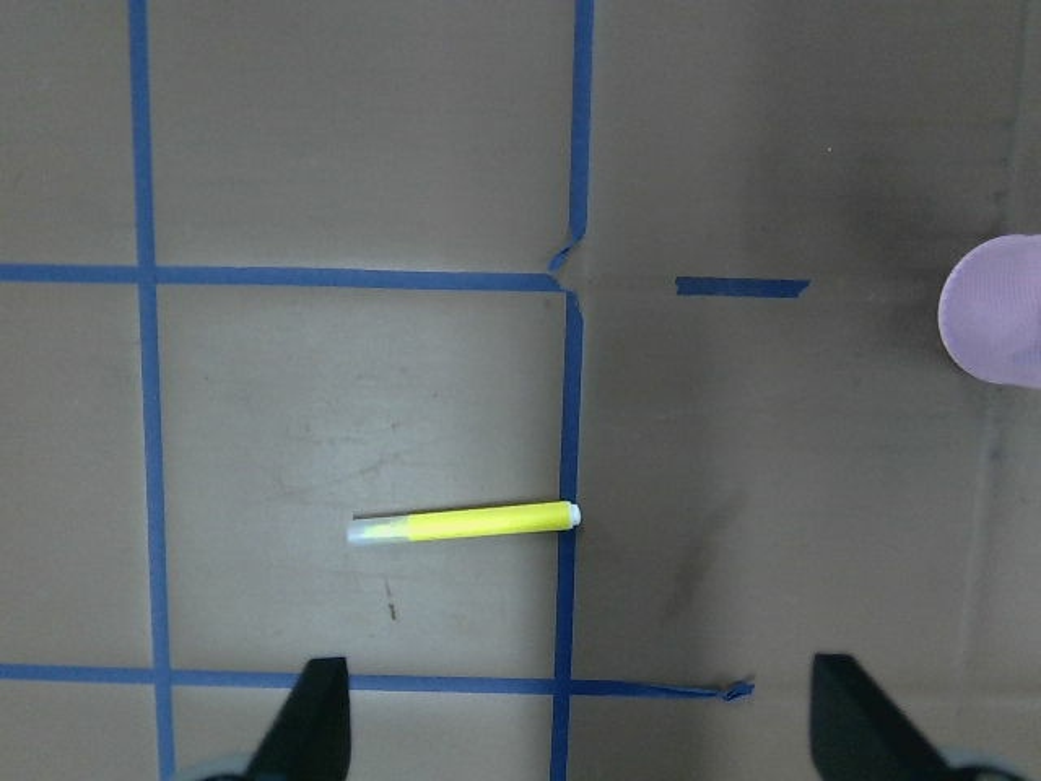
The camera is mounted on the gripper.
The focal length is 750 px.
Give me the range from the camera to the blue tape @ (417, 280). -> Seen from the camera, the blue tape @ (417, 280) lies at a depth of 0.419 m.
